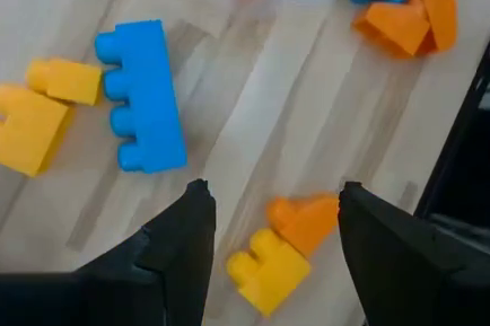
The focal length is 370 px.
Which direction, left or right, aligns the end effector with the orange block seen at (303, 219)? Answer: right
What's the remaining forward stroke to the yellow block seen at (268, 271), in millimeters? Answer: 179
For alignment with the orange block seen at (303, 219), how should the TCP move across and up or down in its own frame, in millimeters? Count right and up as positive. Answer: 44, -138
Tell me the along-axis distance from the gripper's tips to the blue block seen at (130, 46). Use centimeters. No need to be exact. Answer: 21
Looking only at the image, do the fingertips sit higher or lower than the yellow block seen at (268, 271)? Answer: higher
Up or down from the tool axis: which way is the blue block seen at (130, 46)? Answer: up
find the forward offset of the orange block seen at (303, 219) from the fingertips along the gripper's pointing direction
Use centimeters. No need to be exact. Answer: 20
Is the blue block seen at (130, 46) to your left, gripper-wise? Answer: yes
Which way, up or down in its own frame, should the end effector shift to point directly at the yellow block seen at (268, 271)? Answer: down
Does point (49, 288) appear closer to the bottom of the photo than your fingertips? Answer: yes
